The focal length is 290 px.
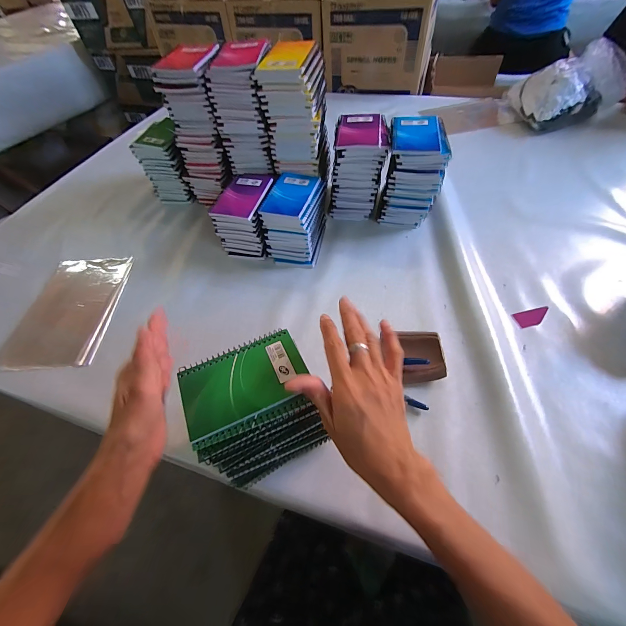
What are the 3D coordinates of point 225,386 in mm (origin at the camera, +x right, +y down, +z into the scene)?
(-91, 77, 308)

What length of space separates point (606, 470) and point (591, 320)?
23.7cm

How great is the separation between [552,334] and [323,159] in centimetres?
56.5

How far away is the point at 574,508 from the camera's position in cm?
34.3

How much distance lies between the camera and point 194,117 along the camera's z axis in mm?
591

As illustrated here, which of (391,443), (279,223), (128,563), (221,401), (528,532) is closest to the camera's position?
(391,443)

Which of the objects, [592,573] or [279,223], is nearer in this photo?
[592,573]

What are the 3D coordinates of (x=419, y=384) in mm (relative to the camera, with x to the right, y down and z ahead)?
(160, 108, 443)

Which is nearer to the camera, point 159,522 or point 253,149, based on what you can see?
point 253,149

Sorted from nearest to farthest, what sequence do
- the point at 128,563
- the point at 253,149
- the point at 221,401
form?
1. the point at 221,401
2. the point at 253,149
3. the point at 128,563

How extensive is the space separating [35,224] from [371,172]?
32.04 inches

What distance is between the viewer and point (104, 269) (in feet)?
2.10

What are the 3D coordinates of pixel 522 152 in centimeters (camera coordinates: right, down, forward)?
(56.7, -43.5, 79.8)

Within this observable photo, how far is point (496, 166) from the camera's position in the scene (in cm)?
76.3

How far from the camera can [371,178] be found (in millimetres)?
603

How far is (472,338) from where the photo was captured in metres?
0.47

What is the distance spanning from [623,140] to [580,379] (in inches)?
33.53

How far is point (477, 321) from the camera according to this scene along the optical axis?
19.35 inches

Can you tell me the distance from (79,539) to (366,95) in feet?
4.65

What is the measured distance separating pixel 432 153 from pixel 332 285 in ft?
0.94

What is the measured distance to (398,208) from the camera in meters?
0.62

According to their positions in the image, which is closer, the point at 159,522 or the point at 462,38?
the point at 159,522

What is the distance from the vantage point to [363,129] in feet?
1.91
